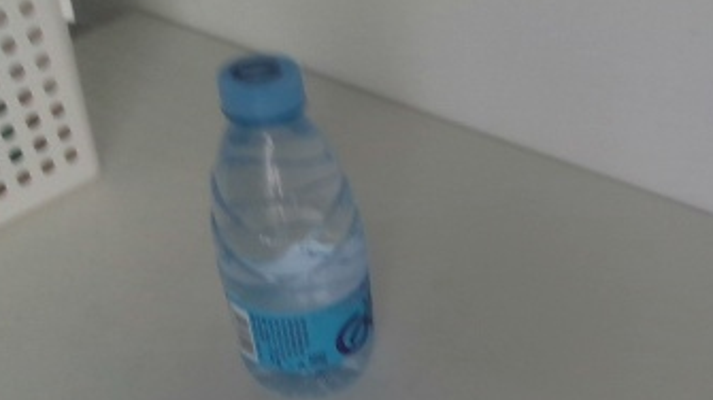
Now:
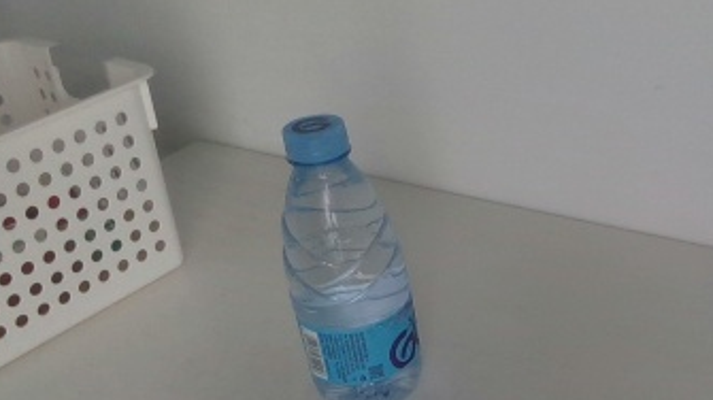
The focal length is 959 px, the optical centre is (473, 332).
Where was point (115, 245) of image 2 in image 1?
[14, 155]
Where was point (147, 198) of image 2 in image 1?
[57, 101]
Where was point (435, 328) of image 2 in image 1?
[392, 296]
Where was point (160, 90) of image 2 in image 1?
out of view
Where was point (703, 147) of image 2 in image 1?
out of view
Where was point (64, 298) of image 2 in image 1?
out of view
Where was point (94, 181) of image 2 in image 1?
out of view
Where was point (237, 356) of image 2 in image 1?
[155, 308]
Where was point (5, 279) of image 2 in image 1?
out of view
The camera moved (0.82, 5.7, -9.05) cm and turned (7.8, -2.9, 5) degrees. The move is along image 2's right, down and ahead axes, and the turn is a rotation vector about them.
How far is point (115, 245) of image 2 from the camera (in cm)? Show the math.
Match in image 1: (14, 155)
Lens distortion: small
Without the rotation = (14, 155) rotated by (-7.8, 2.9, -5) degrees = (70, 327)
Parallax in y = 327 - 245 = 82 px
Pixels from centre = 327 - 332 = -5 px
Depth = (focal length · move down - pixels from centre · move ahead) / parallax = (959 · 5.7 - (-5) · (-9.05)) / 82 = (5466.3 - 45.25) / 82 = 5421.05 / 82 = 66.1 cm
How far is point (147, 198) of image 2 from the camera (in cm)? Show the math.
Match in image 1: (57, 101)
Lens distortion: small
Without the rotation = (57, 101) rotated by (-7.8, 2.9, -5) degrees = (109, 272)
Parallax in y = 272 - 198 = 74 px
Pixels from centre = 272 - 332 = -60 px
Depth = (focal length · move down - pixels from centre · move ahead) / parallax = (959 · 5.7 - (-60) · (-9.05)) / 74 = (5466.3 - 543) / 74 = 4923.3 / 74 = 66.5 cm
